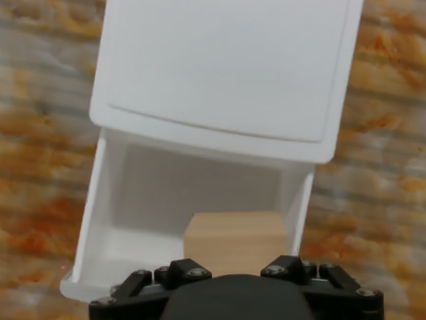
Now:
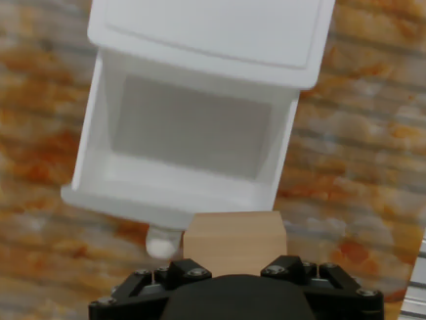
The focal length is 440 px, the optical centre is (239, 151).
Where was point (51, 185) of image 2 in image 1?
[47, 256]
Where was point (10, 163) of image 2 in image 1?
[3, 235]
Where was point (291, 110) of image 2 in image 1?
[307, 182]
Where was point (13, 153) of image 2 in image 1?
[6, 222]
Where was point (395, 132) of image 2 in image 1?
[405, 186]
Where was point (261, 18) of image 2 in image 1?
[274, 92]
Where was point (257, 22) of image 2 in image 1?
[270, 97]
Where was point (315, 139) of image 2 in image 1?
[323, 196]
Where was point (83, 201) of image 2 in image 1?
[85, 291]
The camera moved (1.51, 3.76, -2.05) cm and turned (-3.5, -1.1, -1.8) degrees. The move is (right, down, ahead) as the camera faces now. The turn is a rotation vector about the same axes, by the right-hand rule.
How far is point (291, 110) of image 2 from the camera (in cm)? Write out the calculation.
Match in image 1: (307, 182)
Lens distortion: small
Without the rotation = (307, 182) rotated by (3.5, 1.1, 1.8) degrees = (315, 157)
Parallax in y = 157 - 110 = 47 px
Pixels from centre = 157 - 151 = 6 px
Depth = (focal length * move down - pixels from centre * move ahead) / parallax = (440 * 3.76 - 6 * (-2.05)) / 47 = (1654.4 - (-12.3)) / 47 = 1666.7 / 47 = 35.5 cm
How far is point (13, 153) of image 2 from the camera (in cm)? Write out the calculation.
Match in image 1: (6, 222)
Lens distortion: small
Without the rotation = (6, 222) rotated by (3.5, 1.1, 1.8) degrees = (17, 187)
Parallax in y = 187 - 153 = 34 px
Pixels from centre = 187 - 151 = 36 px
Depth = (focal length * move down - pixels from centre * move ahead) / parallax = (440 * 3.76 - 36 * (-2.05)) / 34 = (1654.4 - (-73.8)) / 34 = 1728.2 / 34 = 50.8 cm
